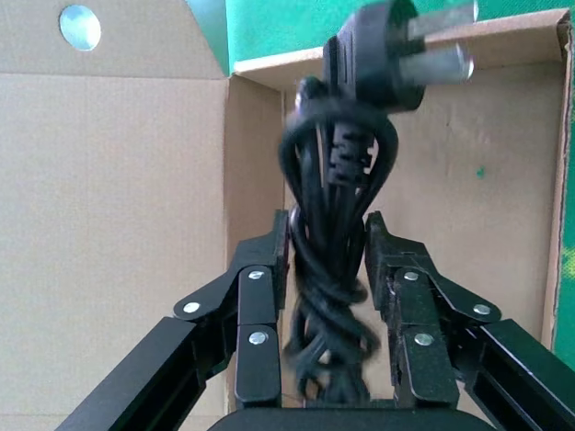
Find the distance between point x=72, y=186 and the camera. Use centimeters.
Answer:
From the lens, point x=72, y=186 is about 23.6 centimeters away.
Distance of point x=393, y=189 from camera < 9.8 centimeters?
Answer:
No.
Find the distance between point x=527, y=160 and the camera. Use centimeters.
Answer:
The estimated depth of point x=527, y=160 from the camera is 19.7 centimeters.
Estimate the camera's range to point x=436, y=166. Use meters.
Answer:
The estimated depth of point x=436, y=166 from the camera is 0.226 meters.
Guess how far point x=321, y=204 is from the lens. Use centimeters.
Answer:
Point x=321, y=204 sits 14.0 centimeters from the camera.
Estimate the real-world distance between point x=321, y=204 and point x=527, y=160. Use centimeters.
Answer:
The segment joining point x=321, y=204 and point x=527, y=160 has a length of 12.6 centimeters.
